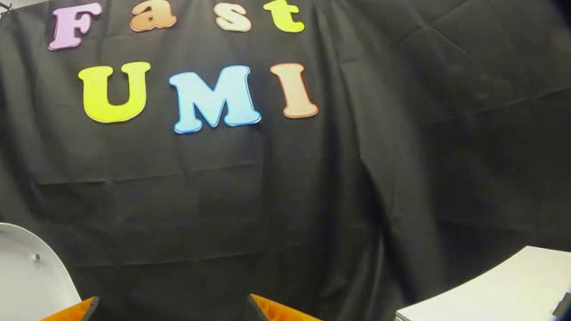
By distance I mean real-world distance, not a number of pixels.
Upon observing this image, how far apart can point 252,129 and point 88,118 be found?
697 millimetres

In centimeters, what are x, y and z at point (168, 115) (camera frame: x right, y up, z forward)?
(-47.4, 21.9, 114.3)

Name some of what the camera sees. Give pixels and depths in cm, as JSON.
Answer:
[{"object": "toilet lid", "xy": [3, 281], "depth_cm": 27.3}]

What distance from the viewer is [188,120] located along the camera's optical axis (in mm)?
1166

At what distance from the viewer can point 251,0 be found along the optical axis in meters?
1.514

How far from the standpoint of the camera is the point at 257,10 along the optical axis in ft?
4.903

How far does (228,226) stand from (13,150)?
0.965 m

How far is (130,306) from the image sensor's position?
2.931ft

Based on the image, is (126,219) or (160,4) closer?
(126,219)

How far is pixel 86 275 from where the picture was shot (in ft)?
2.797

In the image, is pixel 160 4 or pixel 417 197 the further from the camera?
pixel 160 4

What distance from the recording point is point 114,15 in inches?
48.77

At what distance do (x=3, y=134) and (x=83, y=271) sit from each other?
75.0cm

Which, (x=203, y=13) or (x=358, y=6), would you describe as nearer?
(x=358, y=6)

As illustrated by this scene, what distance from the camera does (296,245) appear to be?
1178mm

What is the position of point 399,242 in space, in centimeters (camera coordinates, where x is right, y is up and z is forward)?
(41.7, -30.1, 94.5)

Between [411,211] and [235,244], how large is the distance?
67.2 centimetres

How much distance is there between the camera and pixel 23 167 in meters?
0.807
